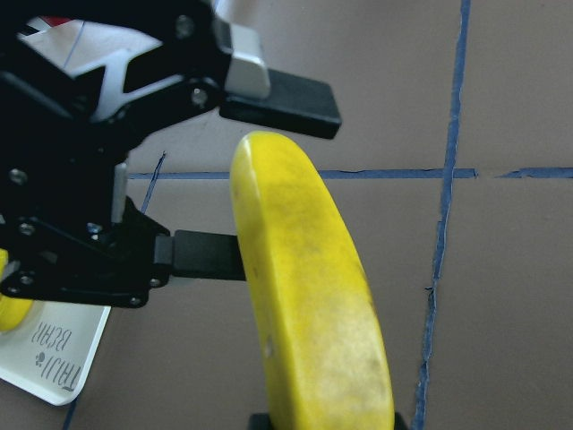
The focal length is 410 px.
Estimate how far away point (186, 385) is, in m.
0.437
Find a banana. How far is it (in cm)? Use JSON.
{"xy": [327, 375], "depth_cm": 11.7}
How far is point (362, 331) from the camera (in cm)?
12.5
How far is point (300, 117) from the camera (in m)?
0.127
